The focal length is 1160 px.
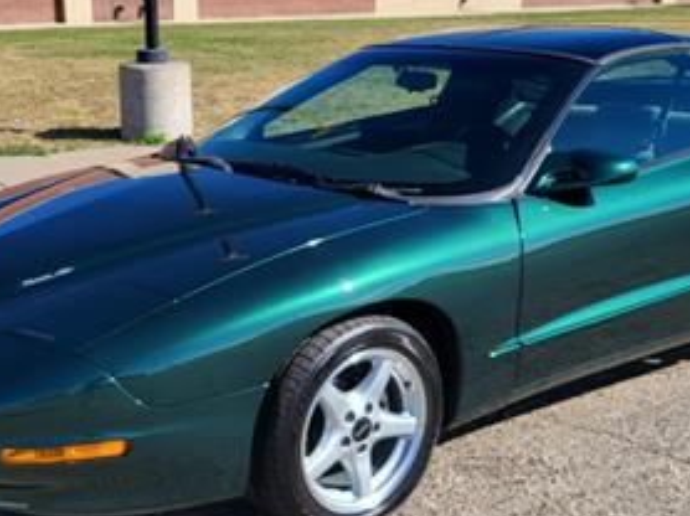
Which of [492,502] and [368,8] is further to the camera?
[368,8]

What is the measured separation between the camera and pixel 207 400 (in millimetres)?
3025

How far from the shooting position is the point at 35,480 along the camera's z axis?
290 cm

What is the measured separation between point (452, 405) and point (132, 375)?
116 cm

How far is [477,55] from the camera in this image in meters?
4.48

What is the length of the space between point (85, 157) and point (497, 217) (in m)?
6.28

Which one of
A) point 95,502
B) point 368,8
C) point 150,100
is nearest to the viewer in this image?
point 95,502

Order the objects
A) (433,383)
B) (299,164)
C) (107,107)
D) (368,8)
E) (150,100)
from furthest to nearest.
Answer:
(368,8), (107,107), (150,100), (299,164), (433,383)

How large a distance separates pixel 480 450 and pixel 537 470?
0.80 feet

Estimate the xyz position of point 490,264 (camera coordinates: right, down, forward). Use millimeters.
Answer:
(448, 22, 3629)

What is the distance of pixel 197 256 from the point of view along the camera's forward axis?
3338mm

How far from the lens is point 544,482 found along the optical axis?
382cm

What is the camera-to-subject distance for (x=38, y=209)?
13.1ft

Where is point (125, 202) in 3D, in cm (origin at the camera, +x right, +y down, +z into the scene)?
(-74, -19, 390)

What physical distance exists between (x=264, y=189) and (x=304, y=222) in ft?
1.30

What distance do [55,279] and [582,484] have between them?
1820 mm

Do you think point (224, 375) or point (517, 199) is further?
point (517, 199)

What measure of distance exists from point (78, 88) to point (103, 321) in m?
12.0

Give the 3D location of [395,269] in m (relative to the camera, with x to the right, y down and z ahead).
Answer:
(0.15, 0.03, 3.39)

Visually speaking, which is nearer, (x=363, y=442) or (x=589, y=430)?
(x=363, y=442)

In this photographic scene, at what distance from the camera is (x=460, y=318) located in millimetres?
3558

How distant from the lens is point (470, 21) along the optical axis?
3297 centimetres

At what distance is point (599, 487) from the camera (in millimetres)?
3796
